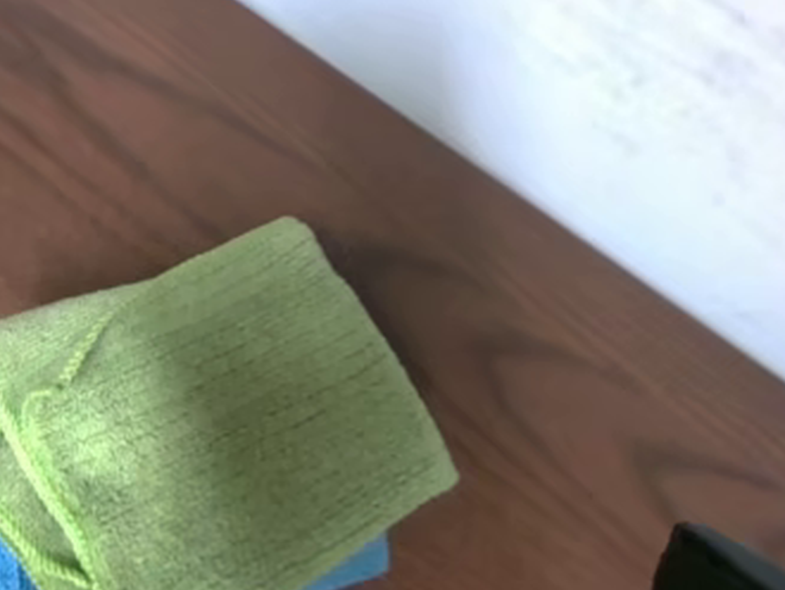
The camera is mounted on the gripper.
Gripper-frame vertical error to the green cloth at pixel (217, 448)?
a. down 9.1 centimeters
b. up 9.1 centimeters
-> a.
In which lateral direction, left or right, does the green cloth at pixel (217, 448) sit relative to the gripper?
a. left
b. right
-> a.
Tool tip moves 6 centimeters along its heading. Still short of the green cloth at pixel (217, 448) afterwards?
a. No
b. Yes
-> b.
